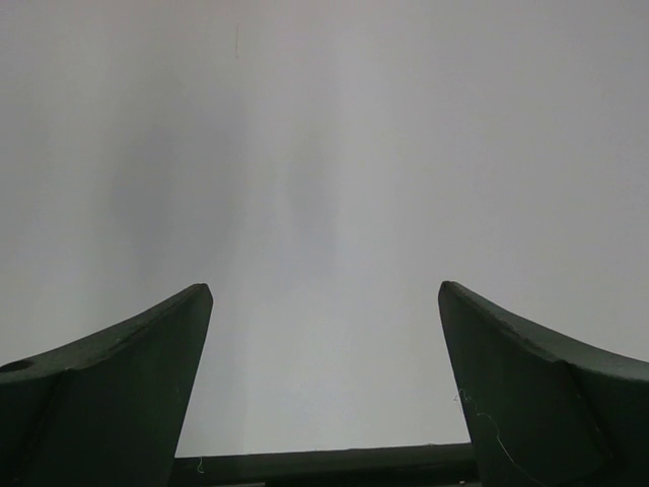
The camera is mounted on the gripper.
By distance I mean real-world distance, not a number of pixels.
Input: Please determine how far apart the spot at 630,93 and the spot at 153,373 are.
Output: 441 mm
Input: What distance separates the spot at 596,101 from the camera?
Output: 348 mm
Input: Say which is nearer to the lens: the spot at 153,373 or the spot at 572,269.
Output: The spot at 153,373
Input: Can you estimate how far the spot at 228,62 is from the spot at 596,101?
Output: 317 mm
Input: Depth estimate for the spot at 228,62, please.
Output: 283 mm
